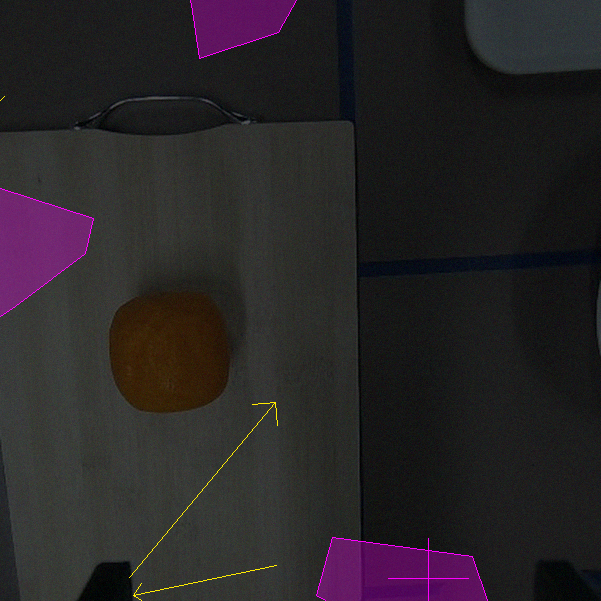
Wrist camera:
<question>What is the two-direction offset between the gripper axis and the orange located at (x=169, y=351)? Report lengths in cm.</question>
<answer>left by 7.3 centimeters, up by 3.0 centimeters</answer>
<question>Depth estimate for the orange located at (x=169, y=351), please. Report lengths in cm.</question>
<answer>36.4 centimeters</answer>
